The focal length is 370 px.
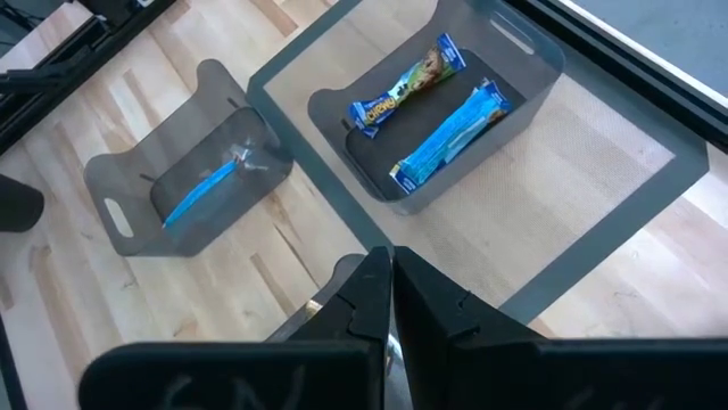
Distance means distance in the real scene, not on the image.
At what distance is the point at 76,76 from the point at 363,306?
0.674 m

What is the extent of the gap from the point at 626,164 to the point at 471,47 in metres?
0.190

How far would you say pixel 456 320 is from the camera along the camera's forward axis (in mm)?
65

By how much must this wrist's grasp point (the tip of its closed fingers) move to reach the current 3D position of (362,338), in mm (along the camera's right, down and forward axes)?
(-11, 3, -50)

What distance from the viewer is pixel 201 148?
46.3 cm

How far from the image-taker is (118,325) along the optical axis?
428 millimetres

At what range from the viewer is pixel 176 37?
0.535 meters

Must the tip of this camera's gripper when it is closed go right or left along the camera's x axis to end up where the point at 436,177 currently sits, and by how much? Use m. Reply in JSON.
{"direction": "right", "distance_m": 0.057}

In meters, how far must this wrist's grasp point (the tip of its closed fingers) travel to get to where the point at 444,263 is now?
0.258

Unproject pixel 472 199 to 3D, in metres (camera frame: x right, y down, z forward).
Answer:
(0.108, -0.002, 0.364)

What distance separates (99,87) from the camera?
0.548 m

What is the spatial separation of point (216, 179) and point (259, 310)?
14.3 cm

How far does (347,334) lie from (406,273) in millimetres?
30

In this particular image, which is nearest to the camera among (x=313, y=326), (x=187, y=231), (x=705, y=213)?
(x=313, y=326)

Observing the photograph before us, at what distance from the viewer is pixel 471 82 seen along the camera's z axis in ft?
1.290

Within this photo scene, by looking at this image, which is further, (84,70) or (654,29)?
(654,29)

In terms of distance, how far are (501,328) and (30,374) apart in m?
0.594

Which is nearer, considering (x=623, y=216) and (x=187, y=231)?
(x=623, y=216)

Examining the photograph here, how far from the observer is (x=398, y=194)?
0.376 m

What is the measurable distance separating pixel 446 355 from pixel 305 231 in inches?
13.61

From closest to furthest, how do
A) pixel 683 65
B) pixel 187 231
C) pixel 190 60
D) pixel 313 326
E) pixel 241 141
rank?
pixel 313 326 → pixel 187 231 → pixel 241 141 → pixel 190 60 → pixel 683 65

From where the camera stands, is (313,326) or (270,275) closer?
(313,326)

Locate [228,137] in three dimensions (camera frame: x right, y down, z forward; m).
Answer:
(-0.165, -0.080, 0.457)

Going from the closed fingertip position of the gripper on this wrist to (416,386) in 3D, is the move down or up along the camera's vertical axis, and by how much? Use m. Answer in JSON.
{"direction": "down", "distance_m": 0.022}

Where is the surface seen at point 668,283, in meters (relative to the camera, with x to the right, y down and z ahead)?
(0.253, 0.067, 0.304)

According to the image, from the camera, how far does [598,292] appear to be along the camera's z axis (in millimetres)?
315

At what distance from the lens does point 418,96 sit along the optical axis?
0.404m
